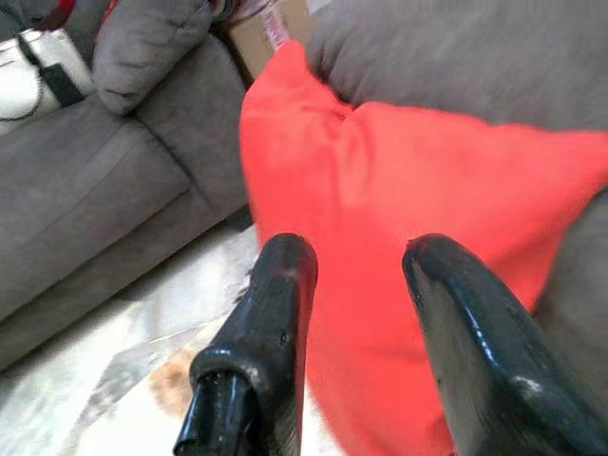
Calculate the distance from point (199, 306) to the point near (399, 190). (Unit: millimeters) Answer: approx 769 mm
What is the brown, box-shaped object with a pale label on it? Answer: A cardboard box
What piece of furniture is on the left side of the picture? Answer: A grey sofa
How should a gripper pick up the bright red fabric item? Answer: Pinch a loose fold or corner of the fabric and lift it gently so it doesn't snag.
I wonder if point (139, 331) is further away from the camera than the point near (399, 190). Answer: Yes.
